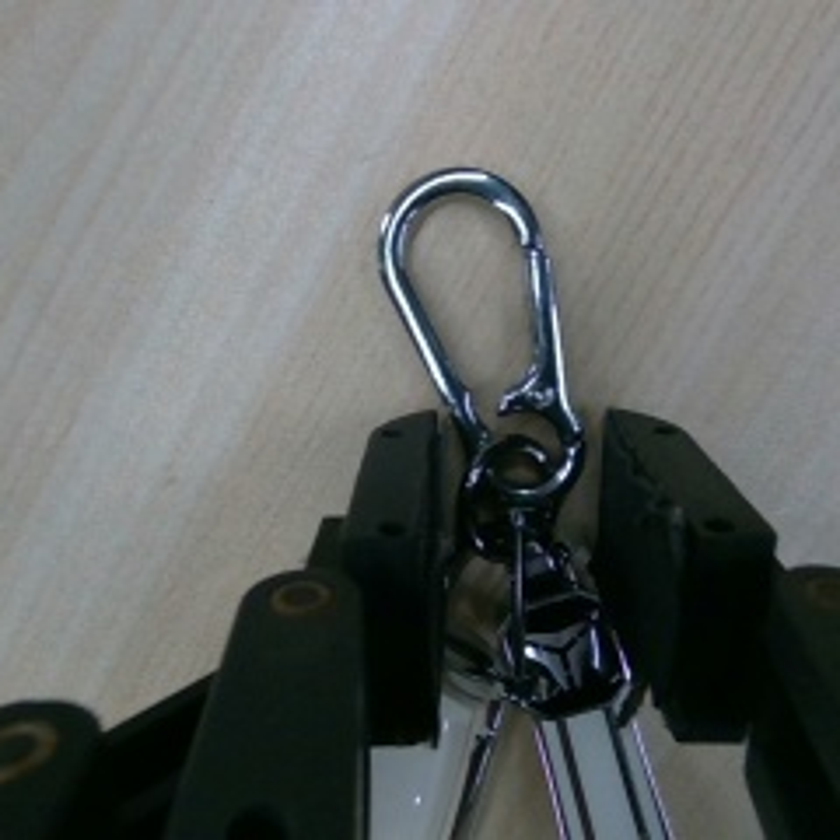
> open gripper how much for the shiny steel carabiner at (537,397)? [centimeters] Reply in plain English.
A grasp on the shiny steel carabiner at (537,397) requires a jaw opening of about 1.9 centimeters.
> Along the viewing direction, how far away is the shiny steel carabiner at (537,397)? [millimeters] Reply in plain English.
From the lens, the shiny steel carabiner at (537,397) is about 100 millimeters away.
